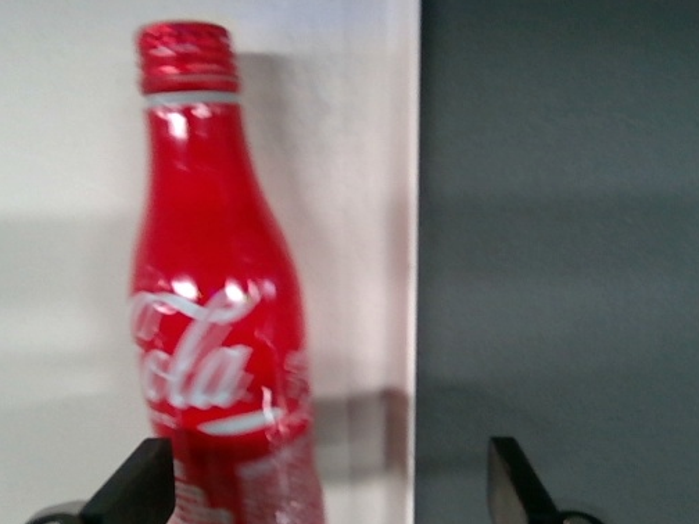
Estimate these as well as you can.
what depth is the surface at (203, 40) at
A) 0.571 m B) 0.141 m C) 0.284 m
B
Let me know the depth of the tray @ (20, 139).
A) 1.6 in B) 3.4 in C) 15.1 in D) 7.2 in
D
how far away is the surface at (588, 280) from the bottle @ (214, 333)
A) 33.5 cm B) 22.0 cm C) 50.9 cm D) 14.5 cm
D
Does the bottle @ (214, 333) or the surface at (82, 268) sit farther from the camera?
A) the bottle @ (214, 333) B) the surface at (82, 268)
B
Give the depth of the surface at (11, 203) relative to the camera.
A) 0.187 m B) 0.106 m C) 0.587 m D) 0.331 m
A
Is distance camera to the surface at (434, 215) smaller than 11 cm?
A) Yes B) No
B
